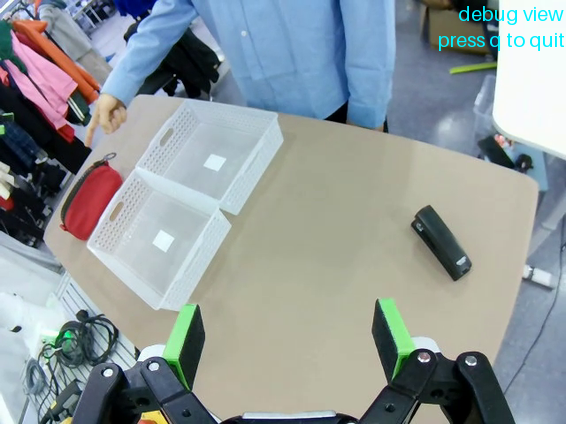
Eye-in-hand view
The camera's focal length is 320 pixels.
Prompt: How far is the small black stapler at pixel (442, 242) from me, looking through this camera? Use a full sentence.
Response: Measured from the camera, the small black stapler at pixel (442, 242) is 42.4cm away.

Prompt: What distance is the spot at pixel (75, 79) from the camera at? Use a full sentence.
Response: From the lens, the spot at pixel (75, 79) is about 153.8cm away.

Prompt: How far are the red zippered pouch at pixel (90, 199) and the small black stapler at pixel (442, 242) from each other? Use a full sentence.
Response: The segment joining the red zippered pouch at pixel (90, 199) and the small black stapler at pixel (442, 242) has a length of 81.0cm.

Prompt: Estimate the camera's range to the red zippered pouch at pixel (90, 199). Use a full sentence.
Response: The camera's distance to the red zippered pouch at pixel (90, 199) comes out to 74.6cm.

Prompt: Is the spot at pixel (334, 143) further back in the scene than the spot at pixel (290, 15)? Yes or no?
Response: Yes.

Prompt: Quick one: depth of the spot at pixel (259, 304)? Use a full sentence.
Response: The photo places the spot at pixel (259, 304) at a depth of 52.4cm.

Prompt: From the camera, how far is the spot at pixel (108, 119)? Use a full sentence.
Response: The spot at pixel (108, 119) is at a depth of 62.0cm.

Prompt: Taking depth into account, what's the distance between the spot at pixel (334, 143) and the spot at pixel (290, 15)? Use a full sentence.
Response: The estimated distance from the spot at pixel (290, 15) to the spot at pixel (334, 143) is 26.3cm.

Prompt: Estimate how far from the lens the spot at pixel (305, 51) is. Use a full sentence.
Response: The camera sees the spot at pixel (305, 51) at a depth of 55.7cm.

